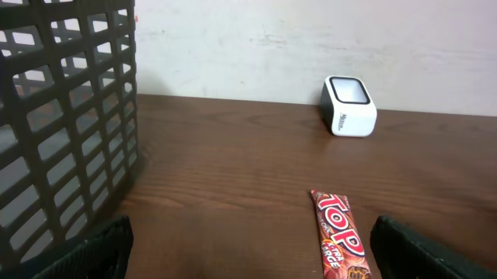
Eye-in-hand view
Prompt: What distance along the pointing axis separates the jaws from the candy bar located at <345, 266>?
a) 0.10 m
b) 0.07 m
Response: a) 0.10 m

Prompt: If the end effector should aim straight at the candy bar located at <345, 266>, what in-plane move is needed?
a) left by 0.10 m, then down by 0.15 m
b) left by 0.10 m, then up by 0.15 m
c) right by 0.10 m, then down by 0.15 m
d) right by 0.10 m, then up by 0.15 m
Response: c) right by 0.10 m, then down by 0.15 m

